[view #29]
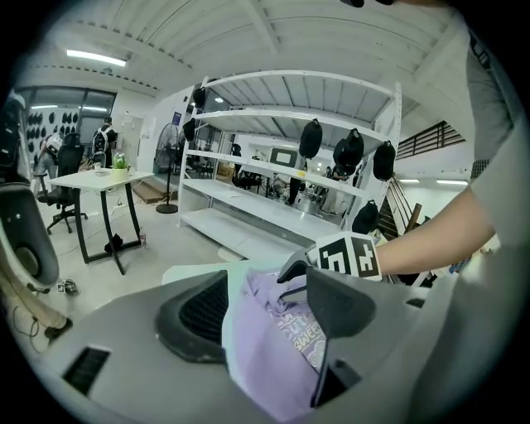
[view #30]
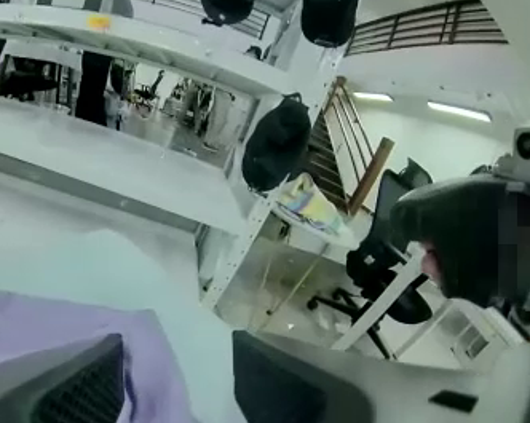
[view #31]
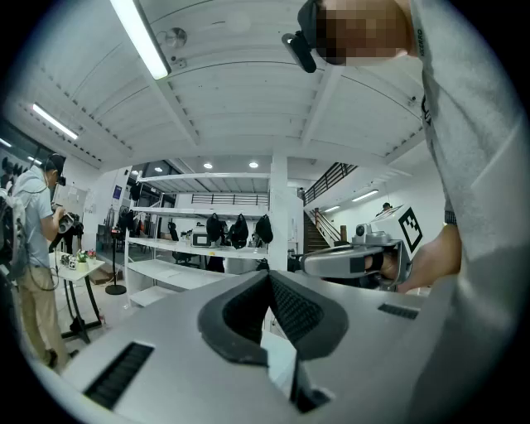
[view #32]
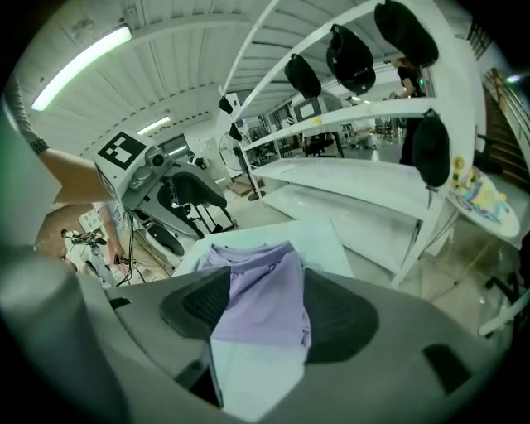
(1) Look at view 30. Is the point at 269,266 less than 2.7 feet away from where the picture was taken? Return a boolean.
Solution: false
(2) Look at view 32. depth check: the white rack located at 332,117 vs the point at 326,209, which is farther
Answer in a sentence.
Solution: The point at 326,209 is the farther one.
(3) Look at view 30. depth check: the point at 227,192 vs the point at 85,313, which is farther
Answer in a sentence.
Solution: The point at 227,192 is the farther one.
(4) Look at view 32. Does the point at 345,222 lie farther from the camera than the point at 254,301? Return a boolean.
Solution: true
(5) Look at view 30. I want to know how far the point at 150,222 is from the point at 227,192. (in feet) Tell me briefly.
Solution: About 1.9 feet apart.
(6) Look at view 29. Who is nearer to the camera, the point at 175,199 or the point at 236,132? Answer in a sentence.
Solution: The point at 236,132 is nearer the lens.
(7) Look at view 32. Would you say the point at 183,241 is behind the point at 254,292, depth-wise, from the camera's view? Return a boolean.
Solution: true
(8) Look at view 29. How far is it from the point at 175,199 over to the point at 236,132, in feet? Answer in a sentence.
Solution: They're about 6.2 feet apart.
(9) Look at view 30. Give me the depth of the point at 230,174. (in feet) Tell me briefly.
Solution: 3.7 feet from the camera.
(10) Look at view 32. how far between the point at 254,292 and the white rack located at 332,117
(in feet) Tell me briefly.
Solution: Best guess: 2.5 feet.
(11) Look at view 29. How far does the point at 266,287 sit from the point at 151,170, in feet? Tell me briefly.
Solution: Close to 14.3 feet.
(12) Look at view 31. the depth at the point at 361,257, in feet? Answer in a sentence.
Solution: The depth is 0.4 feet.
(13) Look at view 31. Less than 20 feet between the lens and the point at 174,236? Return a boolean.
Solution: true
